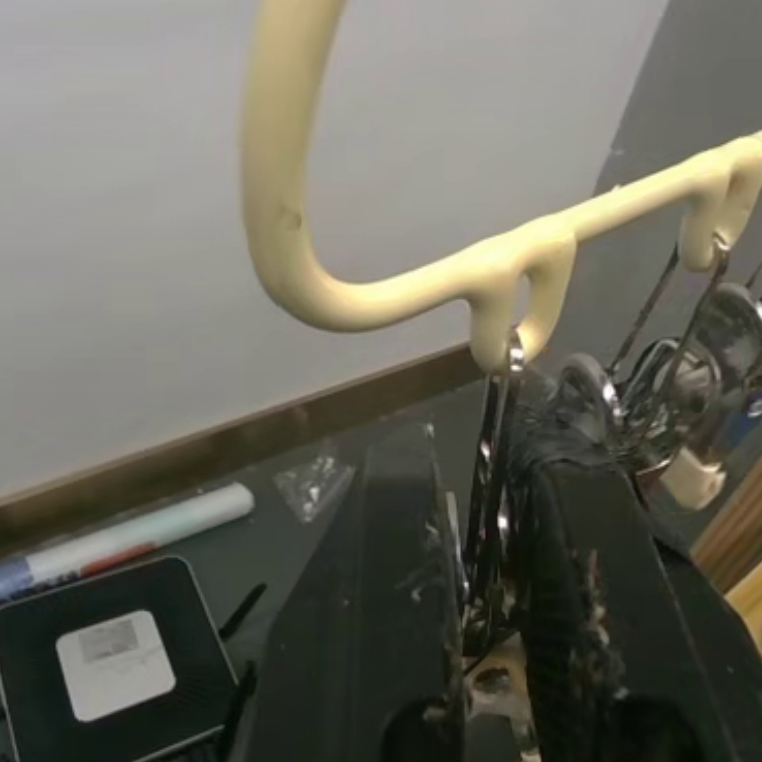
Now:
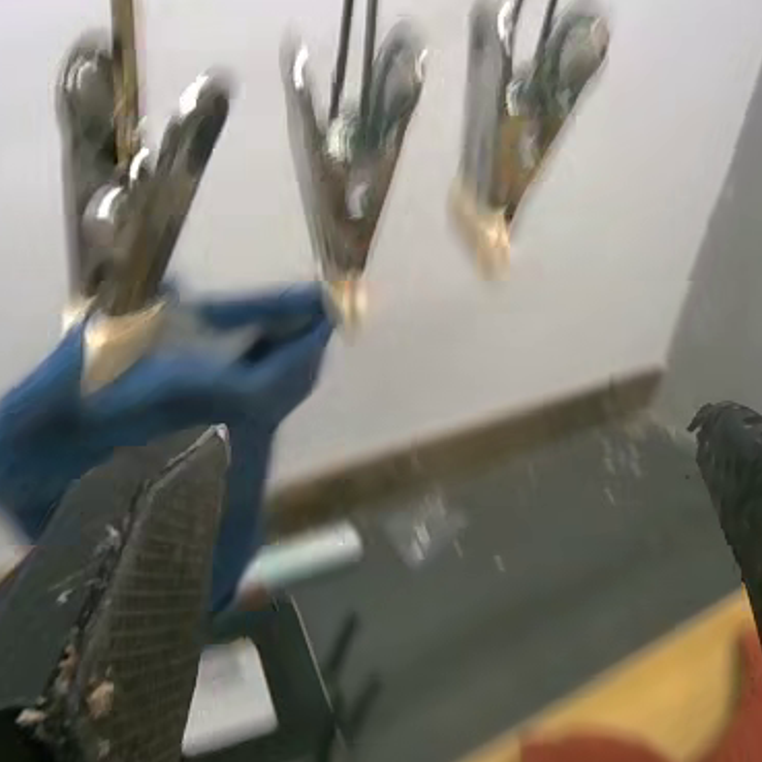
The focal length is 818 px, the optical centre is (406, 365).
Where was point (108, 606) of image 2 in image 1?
on the gripper
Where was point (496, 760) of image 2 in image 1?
out of view
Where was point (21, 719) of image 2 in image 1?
on the gripper
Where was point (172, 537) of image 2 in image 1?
on the gripper
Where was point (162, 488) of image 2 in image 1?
on the gripper
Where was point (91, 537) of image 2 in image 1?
on the gripper
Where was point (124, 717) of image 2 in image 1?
on the gripper
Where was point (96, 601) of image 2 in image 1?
on the gripper
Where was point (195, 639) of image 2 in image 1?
on the gripper
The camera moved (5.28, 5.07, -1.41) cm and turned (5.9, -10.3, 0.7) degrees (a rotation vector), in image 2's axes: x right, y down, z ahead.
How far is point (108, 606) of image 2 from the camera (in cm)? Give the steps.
Match in image 1: it moves with the camera, so can't triangulate
Depth ≈ 6.2 cm
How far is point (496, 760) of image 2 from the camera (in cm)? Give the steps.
Match in image 1: out of view, so can't triangulate
Depth ≈ 25.7 cm
